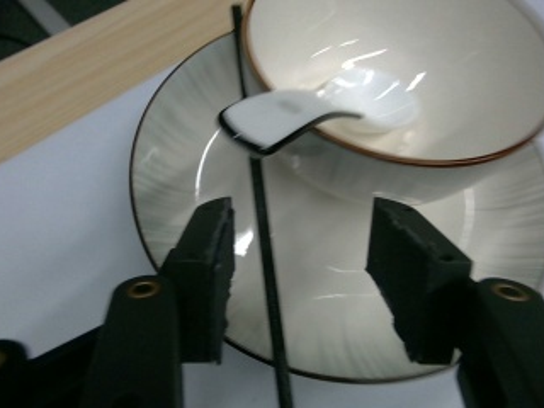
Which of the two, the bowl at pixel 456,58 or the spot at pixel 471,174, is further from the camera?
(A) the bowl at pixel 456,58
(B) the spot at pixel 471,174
(A)
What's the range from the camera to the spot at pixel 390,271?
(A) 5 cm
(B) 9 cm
(B)
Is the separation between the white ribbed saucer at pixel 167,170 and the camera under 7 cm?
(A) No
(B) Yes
(A)
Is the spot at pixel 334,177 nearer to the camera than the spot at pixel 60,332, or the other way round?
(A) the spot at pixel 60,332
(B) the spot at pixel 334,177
(B)
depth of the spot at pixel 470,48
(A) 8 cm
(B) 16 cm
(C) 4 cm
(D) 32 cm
(B)
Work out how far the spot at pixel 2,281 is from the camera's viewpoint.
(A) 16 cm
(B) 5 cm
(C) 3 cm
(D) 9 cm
(A)
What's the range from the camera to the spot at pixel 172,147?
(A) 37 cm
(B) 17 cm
(B)
